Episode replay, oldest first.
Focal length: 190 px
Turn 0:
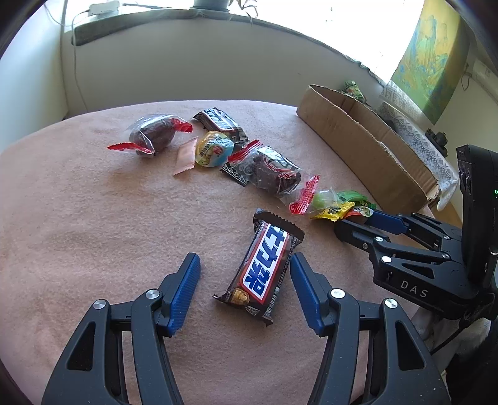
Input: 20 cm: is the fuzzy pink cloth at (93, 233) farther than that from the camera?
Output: no
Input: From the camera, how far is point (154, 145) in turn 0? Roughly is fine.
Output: It's roughly 16 cm from the lens.
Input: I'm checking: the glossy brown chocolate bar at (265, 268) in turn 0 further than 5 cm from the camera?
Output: yes
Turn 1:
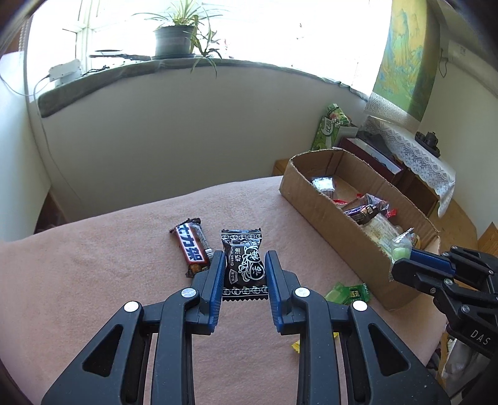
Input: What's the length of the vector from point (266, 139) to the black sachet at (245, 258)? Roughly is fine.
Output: About 72 cm, straight-line.
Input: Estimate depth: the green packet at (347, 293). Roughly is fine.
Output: It's about 18 cm away.
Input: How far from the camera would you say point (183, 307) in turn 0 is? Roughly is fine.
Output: The depth is 8 cm.
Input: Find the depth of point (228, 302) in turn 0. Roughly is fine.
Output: The camera is 10 cm from point (228, 302) in turn 0.
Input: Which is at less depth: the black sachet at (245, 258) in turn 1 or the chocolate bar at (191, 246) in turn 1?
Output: The black sachet is nearer the lens.
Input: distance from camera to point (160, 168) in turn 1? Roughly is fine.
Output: I'd say 62 cm.
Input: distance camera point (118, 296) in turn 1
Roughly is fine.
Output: Estimated at 15 cm.
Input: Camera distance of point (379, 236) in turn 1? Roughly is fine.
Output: It's about 19 cm away.
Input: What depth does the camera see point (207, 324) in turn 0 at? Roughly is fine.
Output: Around 10 cm.
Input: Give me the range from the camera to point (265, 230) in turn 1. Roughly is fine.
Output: Approximately 24 cm.
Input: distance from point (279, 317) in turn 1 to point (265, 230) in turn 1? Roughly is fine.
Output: Close to 17 cm.
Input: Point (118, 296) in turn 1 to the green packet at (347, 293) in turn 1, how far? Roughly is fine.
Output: About 25 cm.
